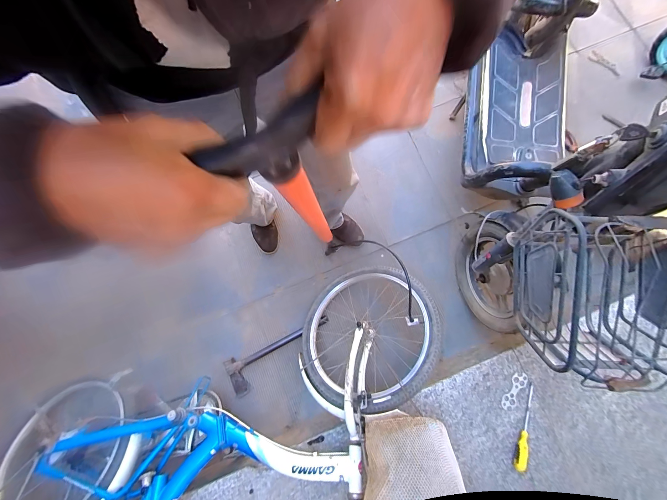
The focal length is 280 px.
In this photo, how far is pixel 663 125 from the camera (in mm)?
432

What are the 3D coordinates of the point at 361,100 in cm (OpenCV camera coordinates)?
(1.6, -8.6, 16.4)

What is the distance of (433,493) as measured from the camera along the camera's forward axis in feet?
1.845

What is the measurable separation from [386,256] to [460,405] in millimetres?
547

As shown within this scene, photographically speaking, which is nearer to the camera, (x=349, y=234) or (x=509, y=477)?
(x=509, y=477)

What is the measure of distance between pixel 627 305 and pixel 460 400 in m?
0.481

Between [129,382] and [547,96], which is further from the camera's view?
[129,382]

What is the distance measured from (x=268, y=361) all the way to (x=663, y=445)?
3.892 feet

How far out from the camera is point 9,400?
1.019m

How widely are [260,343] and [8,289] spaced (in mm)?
960

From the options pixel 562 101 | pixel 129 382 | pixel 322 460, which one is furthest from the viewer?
pixel 129 382

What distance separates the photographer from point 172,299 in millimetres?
1159

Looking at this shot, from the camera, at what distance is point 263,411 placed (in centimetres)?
101.5

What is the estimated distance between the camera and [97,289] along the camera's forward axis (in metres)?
1.125

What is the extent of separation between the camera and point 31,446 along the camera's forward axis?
0.890 m

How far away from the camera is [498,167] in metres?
0.736

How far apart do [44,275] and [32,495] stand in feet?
2.336

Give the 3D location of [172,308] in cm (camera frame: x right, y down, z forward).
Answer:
(-65.2, 23.5, 114.5)

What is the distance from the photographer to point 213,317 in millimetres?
1129

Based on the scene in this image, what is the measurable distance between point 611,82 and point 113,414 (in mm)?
2291

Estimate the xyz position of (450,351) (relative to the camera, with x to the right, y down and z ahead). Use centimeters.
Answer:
(41.4, 35.7, 99.9)

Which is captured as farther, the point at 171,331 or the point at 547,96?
the point at 171,331

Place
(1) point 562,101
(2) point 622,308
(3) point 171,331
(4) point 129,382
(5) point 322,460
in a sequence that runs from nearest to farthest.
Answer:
(2) point 622,308 < (5) point 322,460 < (1) point 562,101 < (4) point 129,382 < (3) point 171,331
